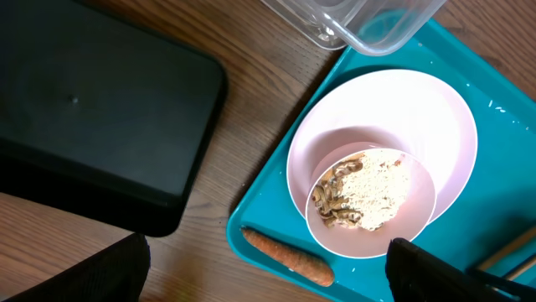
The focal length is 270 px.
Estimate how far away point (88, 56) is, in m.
0.239
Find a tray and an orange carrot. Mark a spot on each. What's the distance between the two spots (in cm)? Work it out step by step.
Tray: at (490, 215), depth: about 32.0 cm
Orange carrot: at (304, 263), depth: about 31.5 cm
Difference in the image plane: about 22.9 cm
Depth difference = 32.0 - 31.5 = 0.5 cm
Total distance = sqrt(difference in the image plane^2 + depth difference^2) = sqrt(22.9^2 + 0.5^2) = 22.9 cm
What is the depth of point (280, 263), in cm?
32.9
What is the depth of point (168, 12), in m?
0.230
